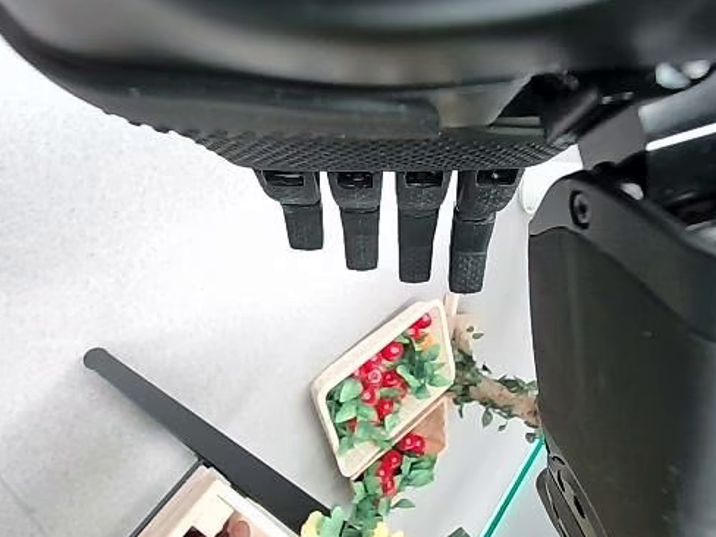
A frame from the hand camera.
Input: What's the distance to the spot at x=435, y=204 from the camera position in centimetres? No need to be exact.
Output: 14
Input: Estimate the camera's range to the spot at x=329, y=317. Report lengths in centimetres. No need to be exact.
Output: 99
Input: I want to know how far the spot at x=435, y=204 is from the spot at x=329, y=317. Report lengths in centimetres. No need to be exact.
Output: 86
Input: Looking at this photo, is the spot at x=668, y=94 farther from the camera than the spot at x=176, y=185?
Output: No.
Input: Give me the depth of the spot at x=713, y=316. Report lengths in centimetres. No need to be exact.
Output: 6
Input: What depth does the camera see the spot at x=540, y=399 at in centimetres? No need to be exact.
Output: 11
